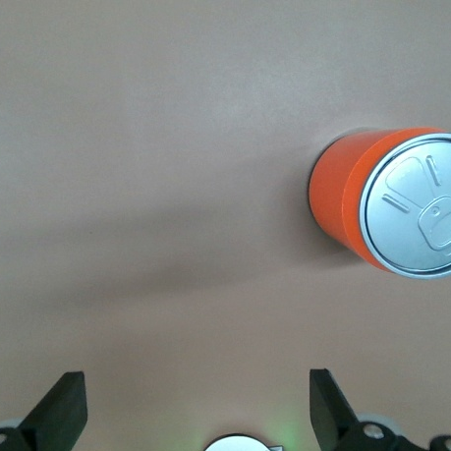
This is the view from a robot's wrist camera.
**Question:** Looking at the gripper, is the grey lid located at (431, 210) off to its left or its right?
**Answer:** right

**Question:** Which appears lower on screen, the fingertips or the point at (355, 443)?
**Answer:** the point at (355, 443)

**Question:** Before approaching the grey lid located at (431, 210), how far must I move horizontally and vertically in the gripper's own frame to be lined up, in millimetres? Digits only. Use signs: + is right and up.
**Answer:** [248, 59]

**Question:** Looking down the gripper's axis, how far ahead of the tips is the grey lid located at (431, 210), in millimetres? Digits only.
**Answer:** 268

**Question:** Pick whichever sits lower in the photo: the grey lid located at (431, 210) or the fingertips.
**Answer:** the fingertips

